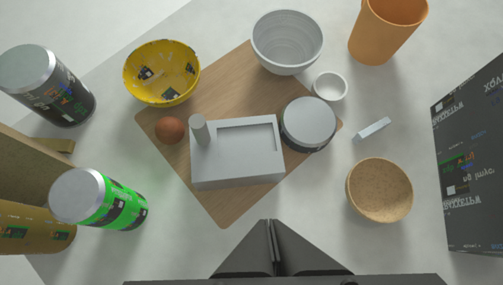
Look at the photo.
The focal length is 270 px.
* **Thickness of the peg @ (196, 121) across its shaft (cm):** 1.9 cm
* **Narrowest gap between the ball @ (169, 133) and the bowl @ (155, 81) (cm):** 1.5 cm
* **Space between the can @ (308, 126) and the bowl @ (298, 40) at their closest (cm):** 3.9 cm
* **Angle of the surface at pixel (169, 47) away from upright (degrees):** 18 deg
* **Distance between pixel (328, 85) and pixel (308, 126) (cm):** 10.6 cm
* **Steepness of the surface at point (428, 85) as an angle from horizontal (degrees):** 0 deg
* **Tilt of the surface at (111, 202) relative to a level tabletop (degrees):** 90 deg
